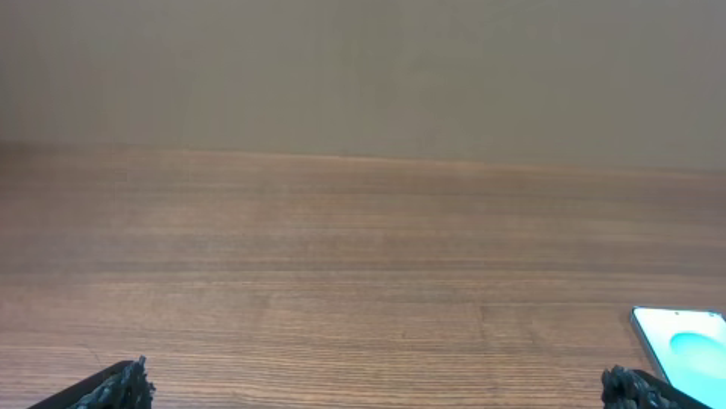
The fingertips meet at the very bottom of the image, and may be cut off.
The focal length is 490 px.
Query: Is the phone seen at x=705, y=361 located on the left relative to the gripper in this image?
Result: no
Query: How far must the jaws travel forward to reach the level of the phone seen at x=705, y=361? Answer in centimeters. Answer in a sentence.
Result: Projected onto the approach axis, the distance from the fingertips to the phone seen at x=705, y=361 comes to 18.7 centimetres.
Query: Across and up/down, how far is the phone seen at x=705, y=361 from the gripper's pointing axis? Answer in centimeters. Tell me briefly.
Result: You'd move 21.9 centimetres to the right and 16.4 centimetres down.
